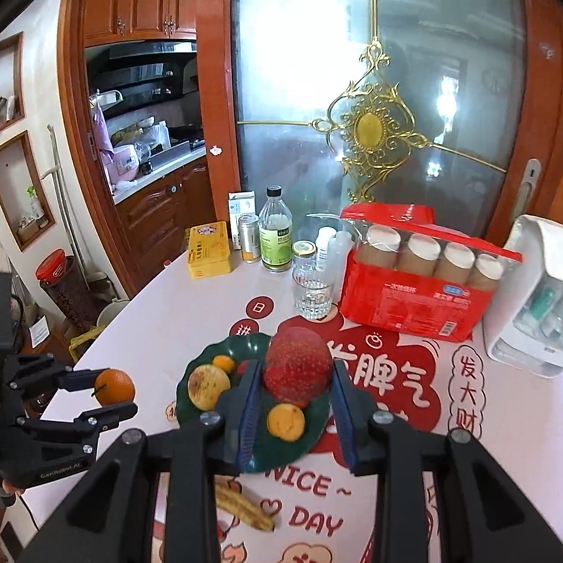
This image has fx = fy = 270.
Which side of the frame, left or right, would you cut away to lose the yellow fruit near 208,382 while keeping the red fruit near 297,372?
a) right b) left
b) left
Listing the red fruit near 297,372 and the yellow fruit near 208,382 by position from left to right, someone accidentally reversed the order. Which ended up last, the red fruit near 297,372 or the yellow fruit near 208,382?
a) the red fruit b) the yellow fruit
b) the yellow fruit
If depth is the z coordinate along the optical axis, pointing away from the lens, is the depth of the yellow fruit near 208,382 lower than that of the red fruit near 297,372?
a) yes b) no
b) no
